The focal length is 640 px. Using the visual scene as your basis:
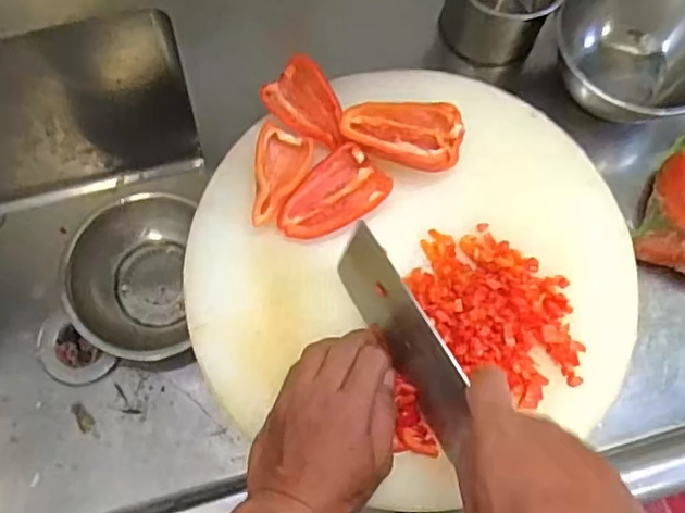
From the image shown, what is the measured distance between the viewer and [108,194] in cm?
97.6

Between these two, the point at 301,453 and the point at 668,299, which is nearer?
the point at 301,453

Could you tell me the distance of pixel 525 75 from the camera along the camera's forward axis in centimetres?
70.5

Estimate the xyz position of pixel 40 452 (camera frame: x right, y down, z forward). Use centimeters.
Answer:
(-39.9, 25.9, 84.3)

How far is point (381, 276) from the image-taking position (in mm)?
464

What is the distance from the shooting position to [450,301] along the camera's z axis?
50.2 cm

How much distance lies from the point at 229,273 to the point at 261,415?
116 mm

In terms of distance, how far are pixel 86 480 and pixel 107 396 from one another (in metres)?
0.111

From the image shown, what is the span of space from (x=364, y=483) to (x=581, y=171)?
0.305 m

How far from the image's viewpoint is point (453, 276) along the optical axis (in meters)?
0.513

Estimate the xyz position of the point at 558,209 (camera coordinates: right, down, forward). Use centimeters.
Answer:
(17.9, -3.9, 53.0)

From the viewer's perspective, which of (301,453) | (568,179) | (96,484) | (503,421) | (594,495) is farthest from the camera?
(96,484)

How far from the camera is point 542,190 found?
0.535m

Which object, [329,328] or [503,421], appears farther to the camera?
[329,328]

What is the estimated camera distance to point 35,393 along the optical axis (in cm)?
86.2

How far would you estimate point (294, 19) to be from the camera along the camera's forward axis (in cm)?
73.7

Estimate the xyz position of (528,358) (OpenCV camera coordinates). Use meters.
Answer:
(0.144, 0.078, 0.492)

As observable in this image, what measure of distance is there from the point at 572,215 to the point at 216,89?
0.369 m

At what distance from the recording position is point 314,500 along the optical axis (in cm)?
40.4

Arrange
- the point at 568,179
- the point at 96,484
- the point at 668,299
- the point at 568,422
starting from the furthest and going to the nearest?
the point at 96,484 > the point at 668,299 > the point at 568,179 > the point at 568,422

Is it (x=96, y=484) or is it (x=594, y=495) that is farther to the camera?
(x=96, y=484)

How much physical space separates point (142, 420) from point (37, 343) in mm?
181

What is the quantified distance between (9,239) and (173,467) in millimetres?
397
